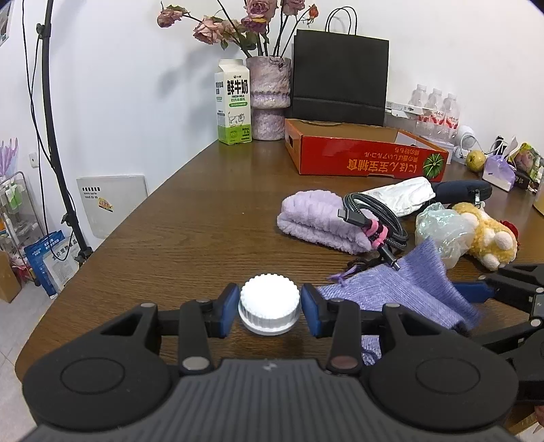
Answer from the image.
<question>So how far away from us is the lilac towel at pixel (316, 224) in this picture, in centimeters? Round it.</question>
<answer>25</answer>
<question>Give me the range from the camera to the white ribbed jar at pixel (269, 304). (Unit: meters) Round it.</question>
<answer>0.14</answer>
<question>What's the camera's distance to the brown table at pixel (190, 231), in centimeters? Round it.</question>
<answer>28</answer>
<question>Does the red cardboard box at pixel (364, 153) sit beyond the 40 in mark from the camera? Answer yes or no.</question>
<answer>no</answer>
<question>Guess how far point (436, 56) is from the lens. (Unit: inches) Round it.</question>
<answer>22</answer>
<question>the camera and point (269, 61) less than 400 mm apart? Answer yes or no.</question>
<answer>no</answer>
